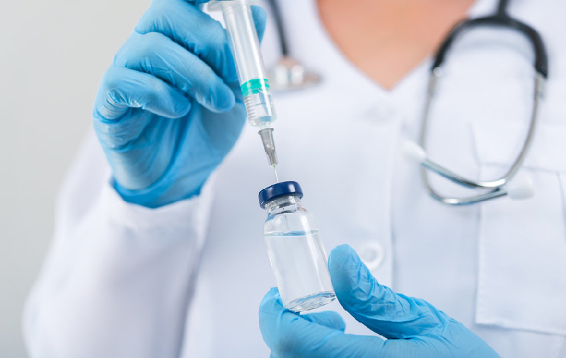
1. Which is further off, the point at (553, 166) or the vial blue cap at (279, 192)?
the point at (553, 166)
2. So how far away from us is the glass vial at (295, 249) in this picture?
0.347 m
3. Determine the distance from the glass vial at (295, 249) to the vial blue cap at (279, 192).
0.041 m
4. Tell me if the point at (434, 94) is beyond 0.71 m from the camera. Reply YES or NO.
NO
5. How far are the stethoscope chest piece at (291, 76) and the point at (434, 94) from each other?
0.093 m
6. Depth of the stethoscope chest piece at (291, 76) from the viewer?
0.463 m
